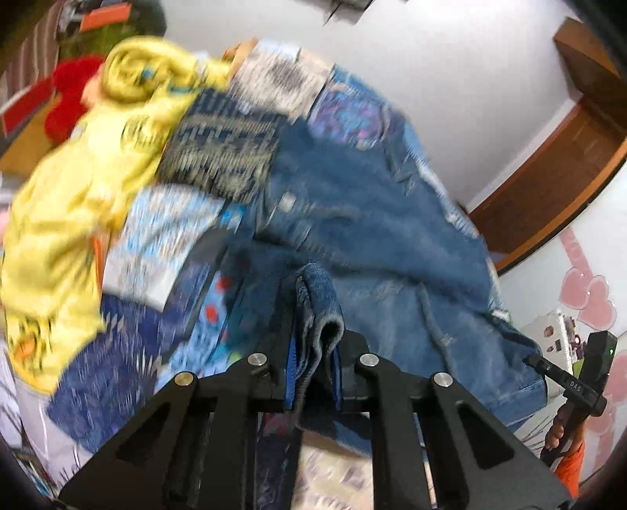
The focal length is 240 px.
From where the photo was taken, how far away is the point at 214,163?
26.9 centimetres

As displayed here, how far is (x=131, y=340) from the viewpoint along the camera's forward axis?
0.177 metres

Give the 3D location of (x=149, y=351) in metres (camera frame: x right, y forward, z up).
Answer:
(-0.151, 0.169, -0.091)

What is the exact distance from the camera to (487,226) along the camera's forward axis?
184.8 centimetres

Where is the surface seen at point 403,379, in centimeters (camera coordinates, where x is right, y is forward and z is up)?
(2.9, 6.5, -4.1)

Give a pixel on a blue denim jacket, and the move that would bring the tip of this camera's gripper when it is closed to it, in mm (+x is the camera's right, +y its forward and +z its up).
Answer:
(373, 220), offset (75, 165, 76)

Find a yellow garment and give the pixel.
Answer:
(78,203)

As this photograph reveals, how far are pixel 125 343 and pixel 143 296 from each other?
0.182ft

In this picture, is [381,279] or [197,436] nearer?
[197,436]

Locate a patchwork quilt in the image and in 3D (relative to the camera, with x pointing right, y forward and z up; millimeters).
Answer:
[163,234], at (-169, 233, 21)

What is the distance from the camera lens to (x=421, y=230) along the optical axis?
1.156 ft

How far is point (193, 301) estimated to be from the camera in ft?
0.693

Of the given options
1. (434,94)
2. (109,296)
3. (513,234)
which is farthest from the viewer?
(513,234)

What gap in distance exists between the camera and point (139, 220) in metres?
0.222

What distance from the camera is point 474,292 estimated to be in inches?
13.15

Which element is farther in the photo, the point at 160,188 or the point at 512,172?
the point at 512,172

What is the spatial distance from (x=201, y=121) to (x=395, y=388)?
1.205 ft

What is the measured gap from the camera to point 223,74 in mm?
390

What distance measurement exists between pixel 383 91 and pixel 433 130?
51.4 cm

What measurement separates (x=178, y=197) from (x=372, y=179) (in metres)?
0.290
